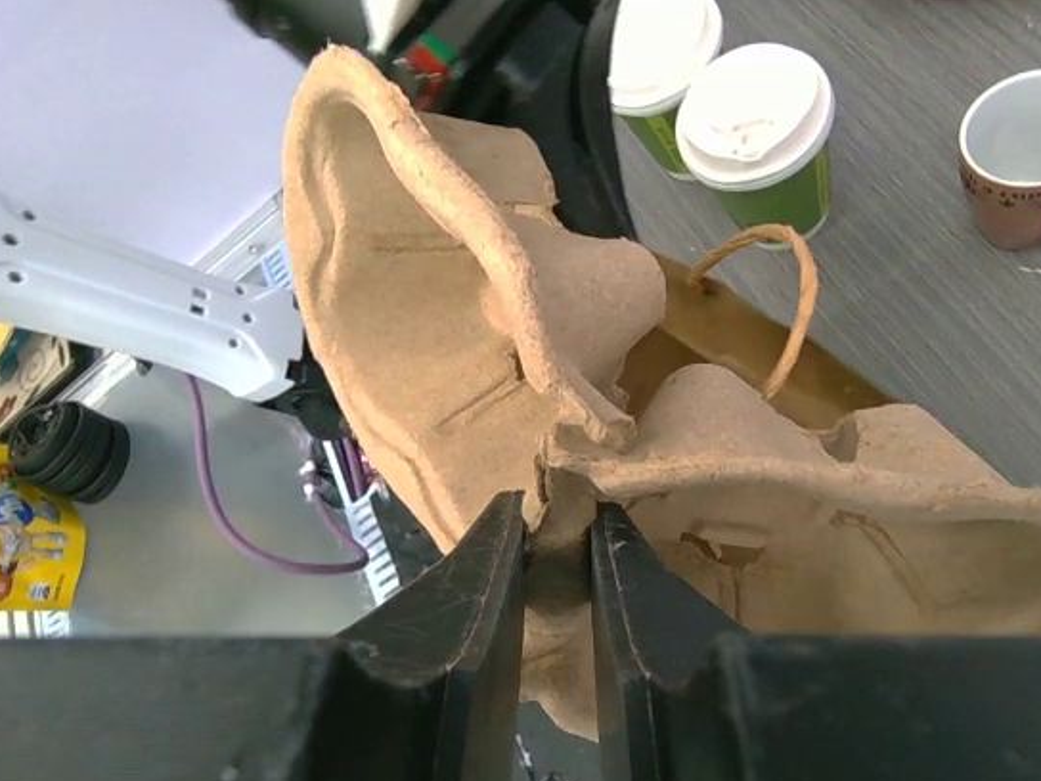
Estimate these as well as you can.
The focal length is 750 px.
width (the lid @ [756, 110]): 8.6 cm.
